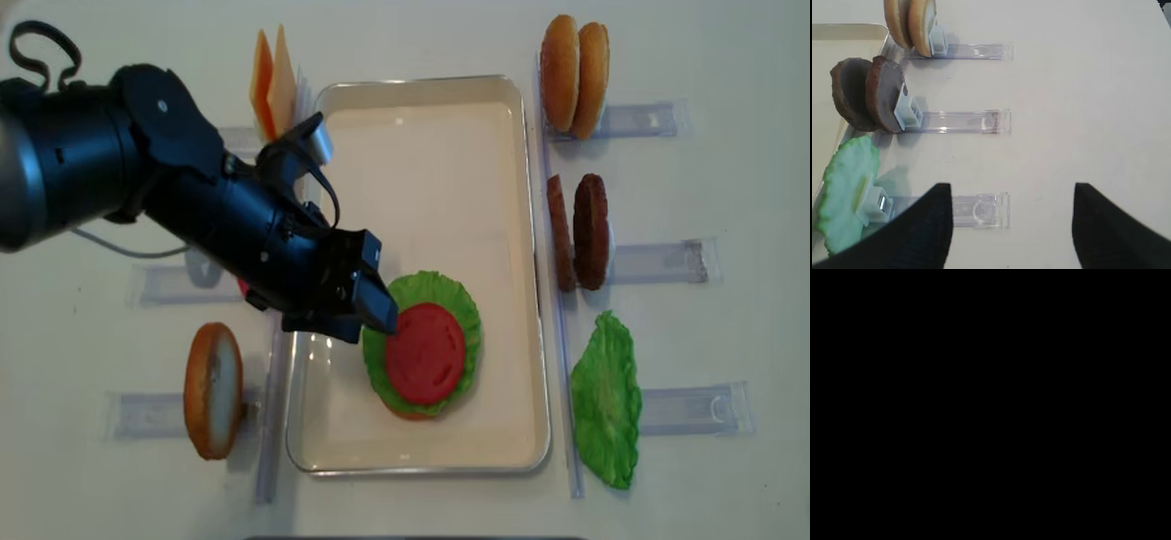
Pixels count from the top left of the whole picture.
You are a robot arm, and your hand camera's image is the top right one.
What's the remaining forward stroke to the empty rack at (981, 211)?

0.154 m

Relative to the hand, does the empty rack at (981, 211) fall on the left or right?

Left

